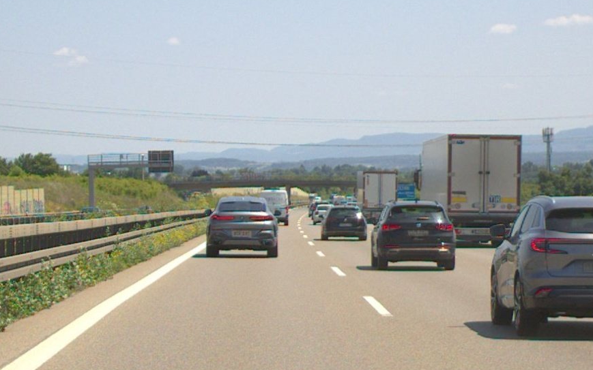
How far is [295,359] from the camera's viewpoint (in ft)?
71.7

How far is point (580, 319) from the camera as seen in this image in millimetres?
25150

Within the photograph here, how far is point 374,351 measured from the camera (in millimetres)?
23148

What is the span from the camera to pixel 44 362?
21.1 meters

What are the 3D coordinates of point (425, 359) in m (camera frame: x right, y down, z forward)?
(1.21, 1.63, 21.96)

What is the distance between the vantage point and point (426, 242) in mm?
51259

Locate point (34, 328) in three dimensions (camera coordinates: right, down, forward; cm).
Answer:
(-296, 161, 2641)

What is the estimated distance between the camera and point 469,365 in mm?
21382

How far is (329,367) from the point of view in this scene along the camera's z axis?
2082 cm

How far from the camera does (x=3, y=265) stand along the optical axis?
93.1 feet

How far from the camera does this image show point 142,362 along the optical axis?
835 inches
